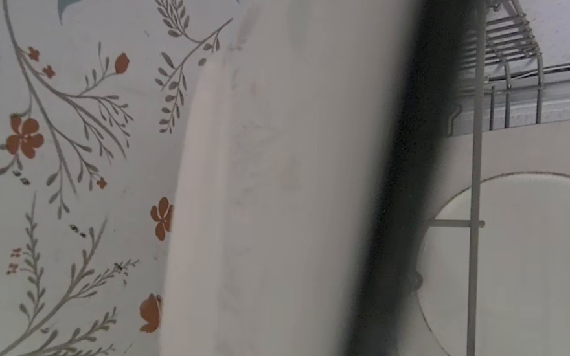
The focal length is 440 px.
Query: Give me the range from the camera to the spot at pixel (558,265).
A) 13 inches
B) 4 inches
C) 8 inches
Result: A
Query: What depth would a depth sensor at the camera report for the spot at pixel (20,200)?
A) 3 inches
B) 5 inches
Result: B
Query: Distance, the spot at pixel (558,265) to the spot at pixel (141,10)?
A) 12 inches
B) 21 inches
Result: A
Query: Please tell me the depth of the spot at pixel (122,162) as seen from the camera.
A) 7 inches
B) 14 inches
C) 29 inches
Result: A
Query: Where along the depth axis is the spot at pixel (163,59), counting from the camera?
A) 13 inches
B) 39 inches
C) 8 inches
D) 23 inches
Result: C
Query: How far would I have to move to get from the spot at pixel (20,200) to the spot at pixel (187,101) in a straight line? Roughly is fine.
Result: 4 inches
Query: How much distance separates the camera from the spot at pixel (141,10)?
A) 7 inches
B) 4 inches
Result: A
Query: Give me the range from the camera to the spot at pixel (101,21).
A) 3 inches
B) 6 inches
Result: B
